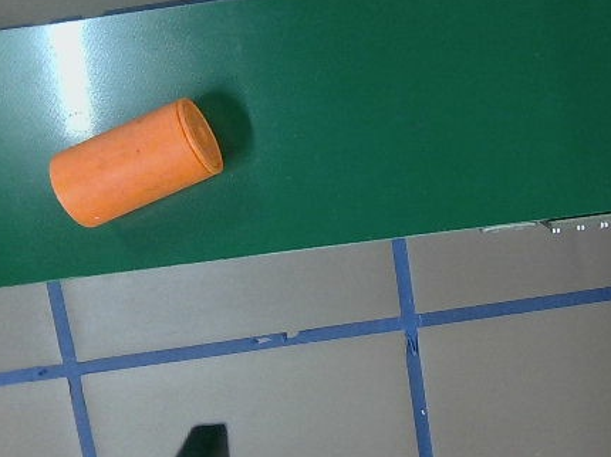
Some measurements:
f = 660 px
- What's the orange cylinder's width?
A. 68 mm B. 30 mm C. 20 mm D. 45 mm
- D
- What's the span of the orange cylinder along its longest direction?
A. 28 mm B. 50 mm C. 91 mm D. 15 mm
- C
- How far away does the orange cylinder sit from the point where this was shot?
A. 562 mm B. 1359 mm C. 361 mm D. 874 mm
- C
